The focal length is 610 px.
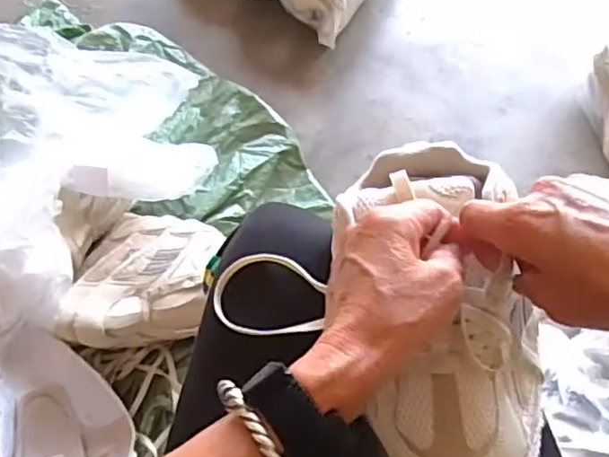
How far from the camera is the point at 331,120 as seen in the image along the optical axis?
103.3 centimetres

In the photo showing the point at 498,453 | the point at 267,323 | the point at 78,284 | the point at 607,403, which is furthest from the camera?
the point at 78,284

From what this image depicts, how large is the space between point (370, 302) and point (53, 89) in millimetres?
606

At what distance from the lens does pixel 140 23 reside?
3.868ft

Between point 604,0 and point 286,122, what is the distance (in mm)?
657

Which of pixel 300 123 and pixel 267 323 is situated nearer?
pixel 267 323

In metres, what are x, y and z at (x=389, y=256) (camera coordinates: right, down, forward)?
(0.041, 0.013, 0.296)

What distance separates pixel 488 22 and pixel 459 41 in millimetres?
73

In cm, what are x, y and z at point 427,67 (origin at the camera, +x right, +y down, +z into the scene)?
(22.0, -28.8, 108.1)

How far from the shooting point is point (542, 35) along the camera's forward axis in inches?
42.37

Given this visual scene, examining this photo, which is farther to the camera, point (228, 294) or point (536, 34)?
point (536, 34)

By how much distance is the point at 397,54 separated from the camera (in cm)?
110.0

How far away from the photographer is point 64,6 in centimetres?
122.3

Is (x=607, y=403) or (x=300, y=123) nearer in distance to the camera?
(x=607, y=403)

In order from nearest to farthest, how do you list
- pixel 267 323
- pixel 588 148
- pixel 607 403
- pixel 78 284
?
pixel 267 323 → pixel 607 403 → pixel 78 284 → pixel 588 148

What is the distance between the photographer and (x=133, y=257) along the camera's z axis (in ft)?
2.677

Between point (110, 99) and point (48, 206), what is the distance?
6.36 inches

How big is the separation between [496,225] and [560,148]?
0.768 meters

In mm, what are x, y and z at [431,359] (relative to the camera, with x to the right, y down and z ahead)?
(74, 76, 367)

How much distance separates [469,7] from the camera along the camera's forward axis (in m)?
1.152

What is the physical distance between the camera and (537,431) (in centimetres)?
37.7

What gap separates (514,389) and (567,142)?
0.731 meters

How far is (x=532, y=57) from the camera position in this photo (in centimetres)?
105.9
